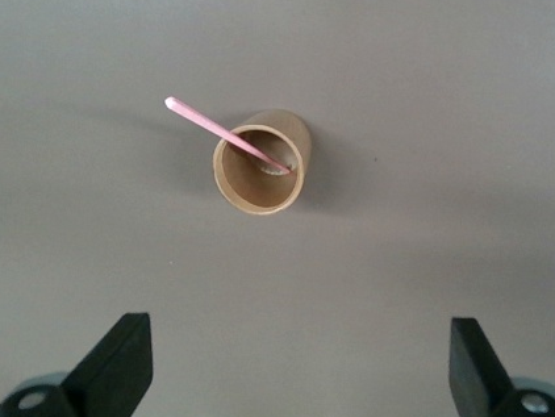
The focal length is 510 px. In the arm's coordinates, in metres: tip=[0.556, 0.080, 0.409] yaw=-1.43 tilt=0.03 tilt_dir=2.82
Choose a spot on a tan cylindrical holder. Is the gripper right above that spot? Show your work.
Tan cylindrical holder: pixel (251, 186)
Spot straight below the gripper: (331, 142)
Error right in the image ≈ -0.077 m
Error up in the image ≈ -0.031 m
Image right, in the arm's axes = (cos(yaw), sin(yaw)) = (cos(-1.43), sin(-1.43)) = (0.140, -0.990)
Image up, in the arm's axes = (-sin(yaw), cos(yaw)) = (0.990, 0.140)
Move = error right × image right + error up × image up = -0.077 × (0.140, -0.990) + (-0.031) × (0.990, 0.140) = (-0.041, 0.072) m
New position = tip + move = (0.556, 0.080) + (-0.041, 0.072) = (0.515, 0.152) m
Length of the move = √((-0.041)² + 0.072²) = 0.083 m
Lined up (within 0.02 m)? 0.083 ≥ 0.02, so no
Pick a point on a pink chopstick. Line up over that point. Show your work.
Pink chopstick: pixel (172, 101)
Spot straight below the gripper: (331, 142)
Error right in the image ≈ -0.106 m
Error up in the image ≈ 0.060 m
Image right, in the arm's axes = (cos(yaw), sin(yaw)) = (cos(-1.43), sin(-1.43)) = (0.140, -0.990)
Image up, in the arm's axes = (-sin(yaw), cos(yaw)) = (0.990, 0.140)
Move = error right × image right + error up × image up = -0.106 × (0.140, -0.990) + 0.060 × (0.990, 0.140) = (0.045, 0.113) m
New position = tip + move = (0.556, 0.080) + (0.045, 0.113) = (0.601, 0.193) m
Length of the move = √(0.045² + 0.113²) = 0.122 m
Already lined up (within 0.02 m)? 0.122 ≥ 0.02, so no
